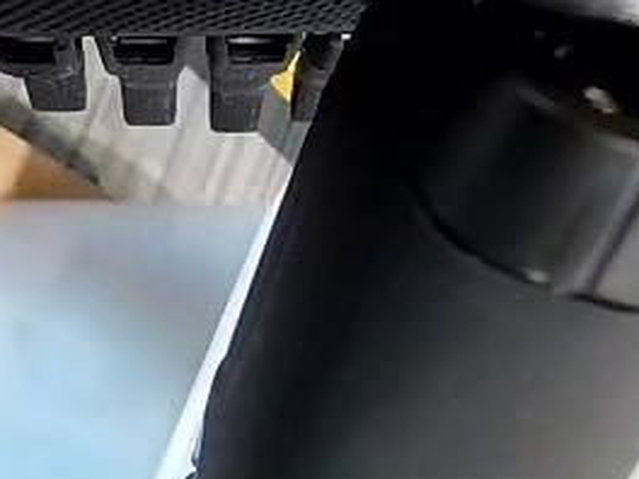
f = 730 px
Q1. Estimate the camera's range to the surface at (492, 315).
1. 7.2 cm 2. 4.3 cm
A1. 1

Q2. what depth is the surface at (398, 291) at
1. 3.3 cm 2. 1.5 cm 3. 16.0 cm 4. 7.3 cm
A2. 4

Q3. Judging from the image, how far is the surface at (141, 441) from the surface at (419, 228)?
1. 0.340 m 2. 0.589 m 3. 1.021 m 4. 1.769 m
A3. 1

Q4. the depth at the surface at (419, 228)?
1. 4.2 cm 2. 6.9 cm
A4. 2

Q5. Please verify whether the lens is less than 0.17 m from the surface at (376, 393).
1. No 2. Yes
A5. 2

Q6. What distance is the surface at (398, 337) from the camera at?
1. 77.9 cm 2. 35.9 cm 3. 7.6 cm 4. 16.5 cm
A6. 3

